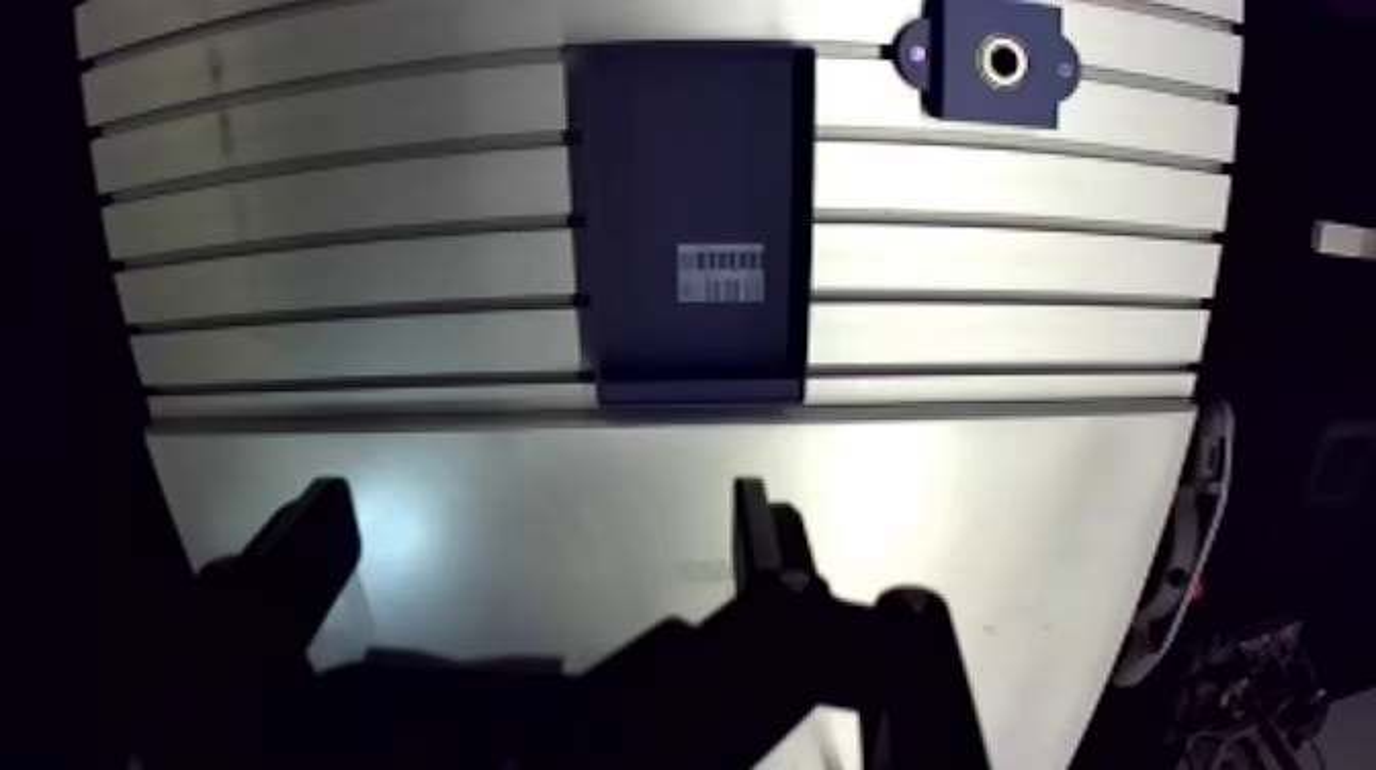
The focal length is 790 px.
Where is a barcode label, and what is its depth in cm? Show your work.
Pixel: (719, 265)
Opposite edges: (678, 273), (762, 273)
Span in the image = 762 - 678 = 84 px
Actual span ≈ 5.0 cm
Distance = focal length * actual span / span in the image = 790 * 5.0 / 84 = 47.0 cm
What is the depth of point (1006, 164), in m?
0.434
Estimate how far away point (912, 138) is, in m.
0.434
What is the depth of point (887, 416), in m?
0.500
